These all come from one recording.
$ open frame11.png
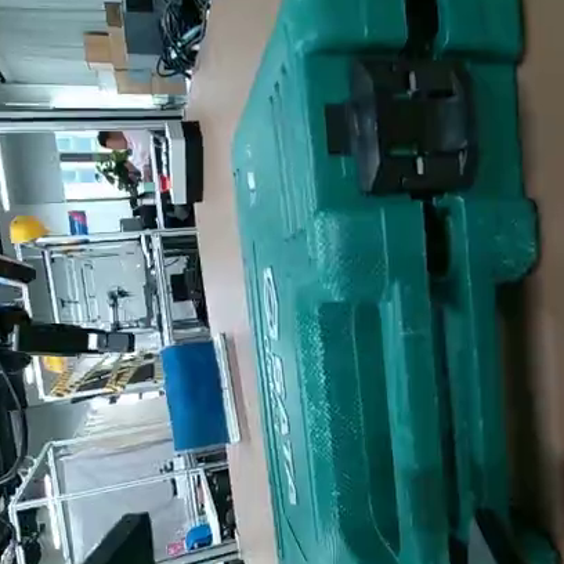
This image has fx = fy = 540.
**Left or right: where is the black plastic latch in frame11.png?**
Right.

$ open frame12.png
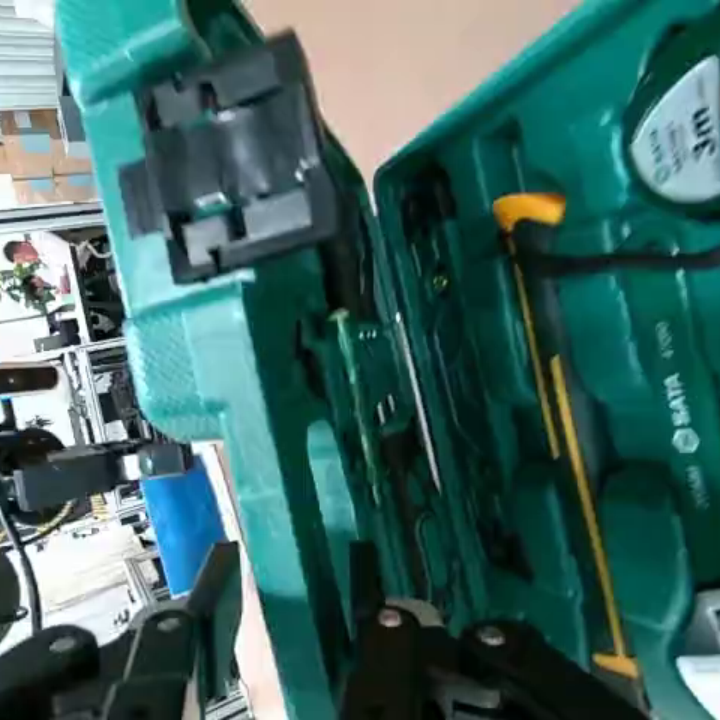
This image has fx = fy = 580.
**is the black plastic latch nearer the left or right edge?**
Left.

